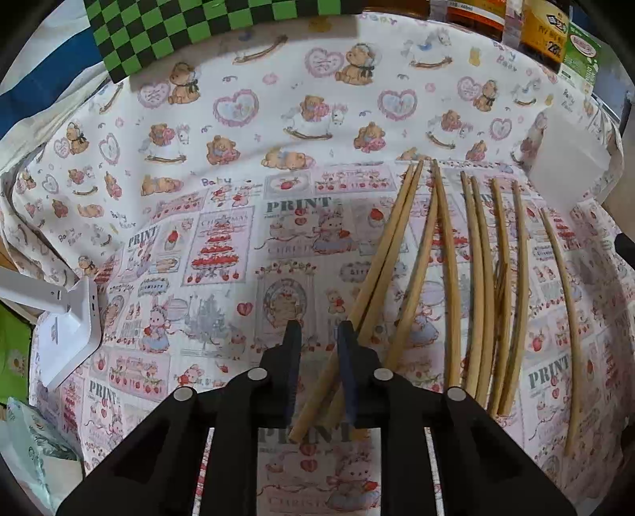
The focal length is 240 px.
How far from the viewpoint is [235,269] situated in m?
0.168

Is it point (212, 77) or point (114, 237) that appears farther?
point (114, 237)

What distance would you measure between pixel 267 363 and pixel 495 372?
13.7cm

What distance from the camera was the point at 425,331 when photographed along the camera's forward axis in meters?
0.133

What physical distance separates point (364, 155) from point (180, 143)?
17.0 centimetres

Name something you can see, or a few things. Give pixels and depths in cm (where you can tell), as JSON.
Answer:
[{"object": "green checked box", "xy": [190, 24]}, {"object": "table", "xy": [246, 167], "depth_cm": 20.8}, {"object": "translucent cup", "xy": [567, 167]}]

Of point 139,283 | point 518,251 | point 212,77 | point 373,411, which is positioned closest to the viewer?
point 373,411

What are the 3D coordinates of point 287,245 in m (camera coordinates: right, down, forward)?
(-0.020, -0.014, 0.175)

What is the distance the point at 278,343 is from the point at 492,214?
20.9 centimetres

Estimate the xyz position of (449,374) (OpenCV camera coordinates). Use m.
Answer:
(0.077, 0.063, 0.115)

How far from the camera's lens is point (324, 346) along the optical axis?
5.30 inches

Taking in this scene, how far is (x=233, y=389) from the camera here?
6.5cm

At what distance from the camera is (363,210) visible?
0.187 meters

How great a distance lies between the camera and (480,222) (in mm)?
172

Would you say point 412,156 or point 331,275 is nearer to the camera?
point 331,275

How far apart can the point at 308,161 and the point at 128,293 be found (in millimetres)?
211

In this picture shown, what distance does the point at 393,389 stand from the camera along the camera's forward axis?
0.066 meters

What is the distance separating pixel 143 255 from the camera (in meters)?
0.196
